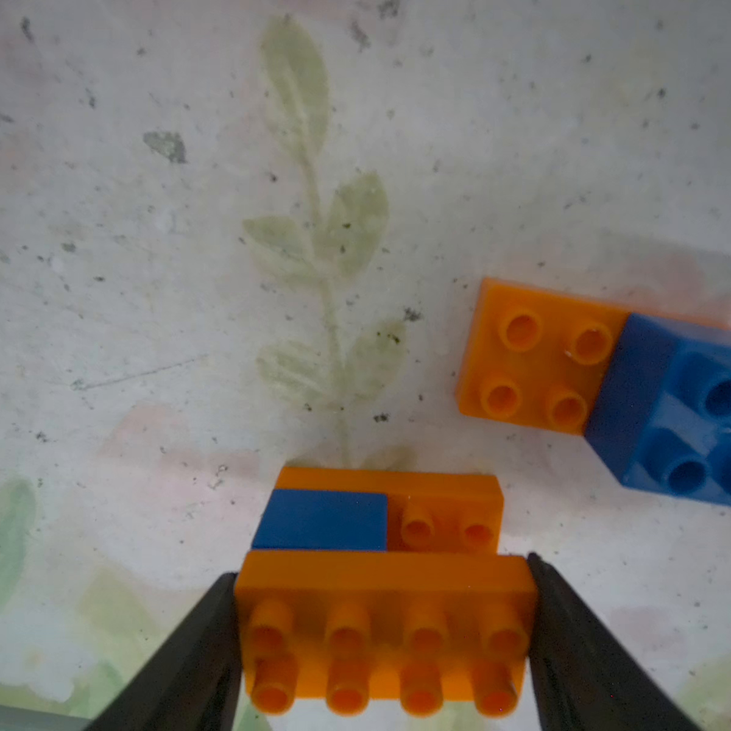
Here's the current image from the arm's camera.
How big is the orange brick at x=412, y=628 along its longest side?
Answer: Around 59 millimetres, longest side.
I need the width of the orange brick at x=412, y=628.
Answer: About 30 millimetres.
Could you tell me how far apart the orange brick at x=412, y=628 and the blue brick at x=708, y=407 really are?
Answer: Best guess: 69 millimetres.
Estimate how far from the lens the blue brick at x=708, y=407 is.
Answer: Looks like 77 millimetres.
